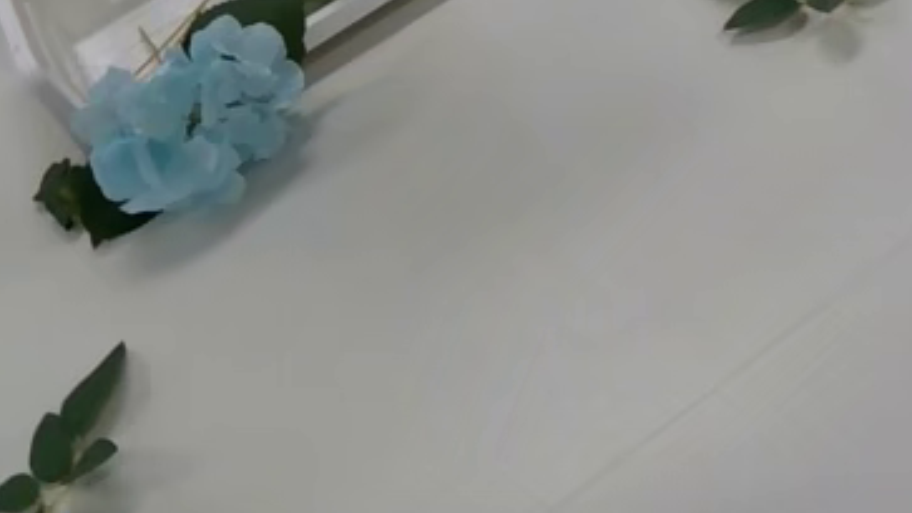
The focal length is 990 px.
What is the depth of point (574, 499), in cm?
50.5
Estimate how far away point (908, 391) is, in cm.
49.2
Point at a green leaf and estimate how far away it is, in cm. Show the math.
Position in the image: (84, 408)
Opposite edges: (70, 430), (123, 342)
Size in pixels = sqrt((123 - 70)^2 + (430 - 342)^2) = 103 px
True size ≈ 6.6 cm
Distance = focal length * true size / size in pixels = 990 * 6.6 / 103 = 63.4 cm
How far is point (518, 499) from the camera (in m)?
0.52
